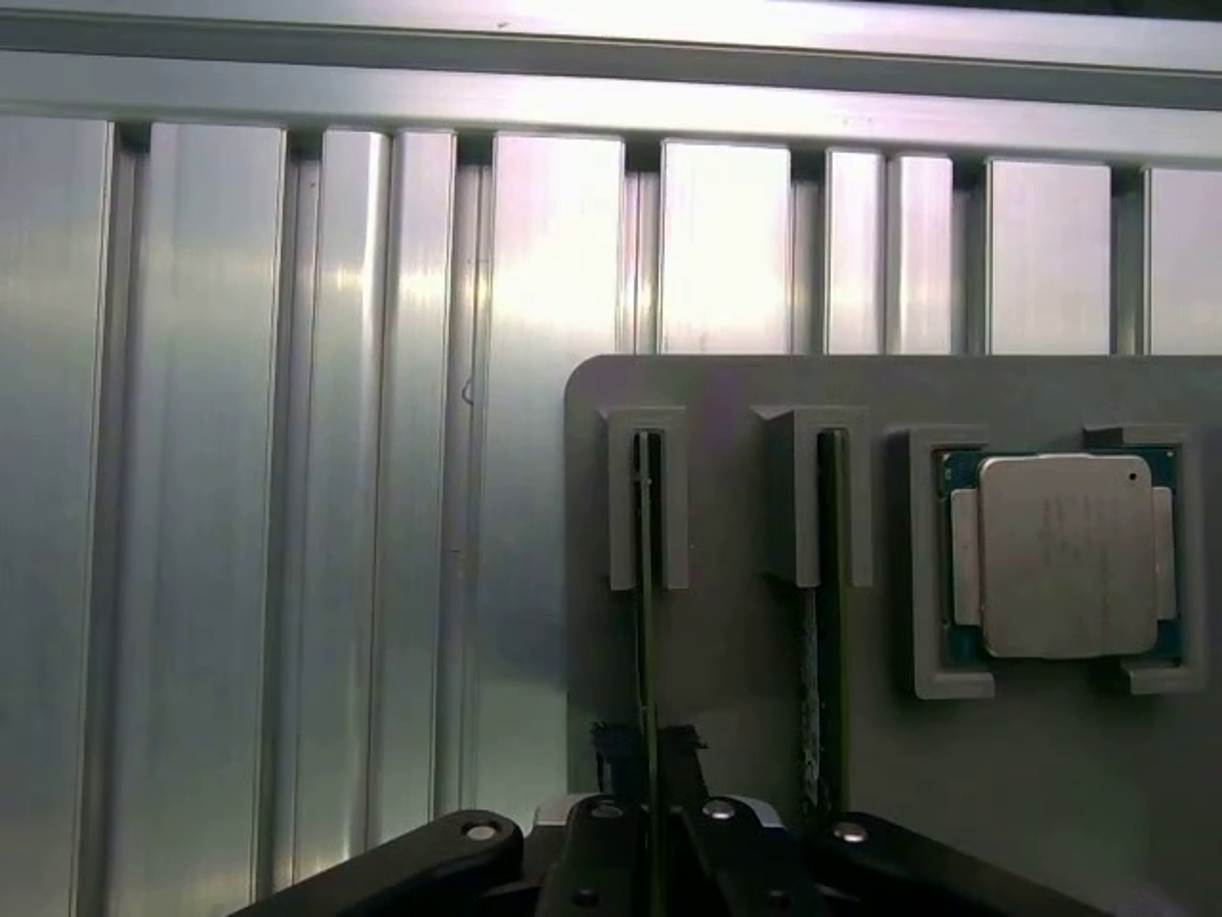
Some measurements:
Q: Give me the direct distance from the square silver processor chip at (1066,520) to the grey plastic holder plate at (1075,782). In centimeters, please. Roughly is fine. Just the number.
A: 6
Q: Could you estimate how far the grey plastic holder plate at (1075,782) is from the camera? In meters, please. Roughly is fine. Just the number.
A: 0.17
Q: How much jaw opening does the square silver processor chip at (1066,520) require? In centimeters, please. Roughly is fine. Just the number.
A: 4
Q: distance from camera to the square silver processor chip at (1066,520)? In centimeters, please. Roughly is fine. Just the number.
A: 16
